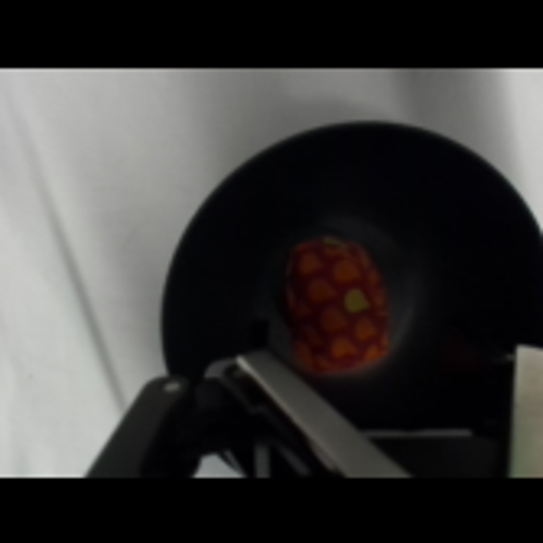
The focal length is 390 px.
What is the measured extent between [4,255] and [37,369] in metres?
0.067

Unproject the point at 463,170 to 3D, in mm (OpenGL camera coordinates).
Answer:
(84, 44, -172)

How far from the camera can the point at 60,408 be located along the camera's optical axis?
232 millimetres

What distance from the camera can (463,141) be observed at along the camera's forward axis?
0.221 m

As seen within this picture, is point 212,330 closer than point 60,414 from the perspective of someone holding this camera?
Yes

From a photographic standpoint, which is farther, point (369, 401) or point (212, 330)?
point (369, 401)

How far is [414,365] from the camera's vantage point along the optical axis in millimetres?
224

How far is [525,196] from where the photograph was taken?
22.7cm

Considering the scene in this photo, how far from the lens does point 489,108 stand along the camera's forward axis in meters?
0.219

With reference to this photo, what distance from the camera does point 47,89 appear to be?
208 millimetres

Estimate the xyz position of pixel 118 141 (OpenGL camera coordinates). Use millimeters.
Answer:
(-81, 70, -213)

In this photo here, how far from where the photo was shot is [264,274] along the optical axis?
8.53 inches

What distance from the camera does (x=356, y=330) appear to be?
0.193 metres

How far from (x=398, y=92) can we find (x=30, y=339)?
24.8cm

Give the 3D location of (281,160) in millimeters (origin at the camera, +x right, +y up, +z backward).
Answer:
(4, 46, -165)

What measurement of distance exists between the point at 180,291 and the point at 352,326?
84 millimetres

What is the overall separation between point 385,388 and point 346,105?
16.1cm

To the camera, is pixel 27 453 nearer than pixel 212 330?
No

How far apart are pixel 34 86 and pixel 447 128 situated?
22.2 cm

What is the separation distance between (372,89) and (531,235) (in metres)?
0.112

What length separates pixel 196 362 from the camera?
7.33 inches
